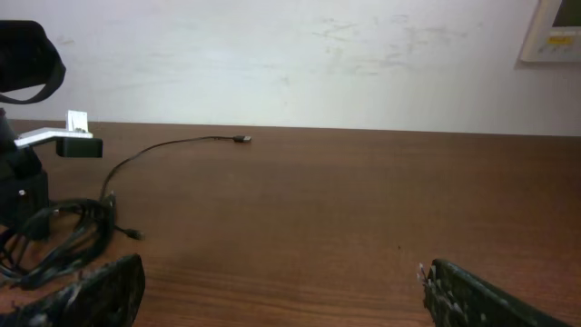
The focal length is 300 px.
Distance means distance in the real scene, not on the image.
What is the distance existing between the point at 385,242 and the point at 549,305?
0.149m

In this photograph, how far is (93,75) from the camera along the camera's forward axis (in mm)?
627

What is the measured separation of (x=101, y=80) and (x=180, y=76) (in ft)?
0.597

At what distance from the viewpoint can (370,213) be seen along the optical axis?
379 millimetres

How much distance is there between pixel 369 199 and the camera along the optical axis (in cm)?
40.4

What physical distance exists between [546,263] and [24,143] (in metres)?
0.547

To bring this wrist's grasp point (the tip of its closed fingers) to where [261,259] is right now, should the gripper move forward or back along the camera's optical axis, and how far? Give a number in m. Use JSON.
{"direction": "forward", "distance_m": 0.221}

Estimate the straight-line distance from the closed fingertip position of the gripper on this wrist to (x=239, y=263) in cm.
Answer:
23.4

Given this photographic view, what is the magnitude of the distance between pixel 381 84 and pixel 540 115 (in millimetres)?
308

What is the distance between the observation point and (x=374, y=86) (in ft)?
1.865

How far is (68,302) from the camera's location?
63mm

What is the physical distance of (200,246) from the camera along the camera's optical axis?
13.12 inches

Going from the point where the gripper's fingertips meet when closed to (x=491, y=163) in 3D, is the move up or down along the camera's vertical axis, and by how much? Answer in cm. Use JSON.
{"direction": "up", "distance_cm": 3.4}

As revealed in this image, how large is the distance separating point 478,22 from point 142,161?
2.038 feet

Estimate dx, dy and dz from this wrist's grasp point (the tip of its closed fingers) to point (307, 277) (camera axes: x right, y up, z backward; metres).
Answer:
(0.019, -0.079, -0.200)

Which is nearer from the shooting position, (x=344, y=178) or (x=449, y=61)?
(x=344, y=178)

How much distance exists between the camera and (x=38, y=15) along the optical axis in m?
0.579

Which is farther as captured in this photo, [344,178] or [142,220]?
[344,178]

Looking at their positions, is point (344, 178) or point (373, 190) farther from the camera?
point (344, 178)

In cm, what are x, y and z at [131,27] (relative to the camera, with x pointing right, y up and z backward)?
(-30.5, 26.4, -56.9)

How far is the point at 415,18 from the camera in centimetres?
50.4

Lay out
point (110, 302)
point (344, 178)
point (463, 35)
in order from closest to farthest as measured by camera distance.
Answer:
point (110, 302) → point (344, 178) → point (463, 35)

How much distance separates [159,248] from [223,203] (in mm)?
100

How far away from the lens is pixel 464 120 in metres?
0.579

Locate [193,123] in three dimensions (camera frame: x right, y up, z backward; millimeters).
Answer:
(-209, 89, -653)

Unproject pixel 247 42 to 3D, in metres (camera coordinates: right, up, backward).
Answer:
(-0.077, 0.229, -0.557)

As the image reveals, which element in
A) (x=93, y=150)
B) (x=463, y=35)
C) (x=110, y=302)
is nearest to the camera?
(x=110, y=302)
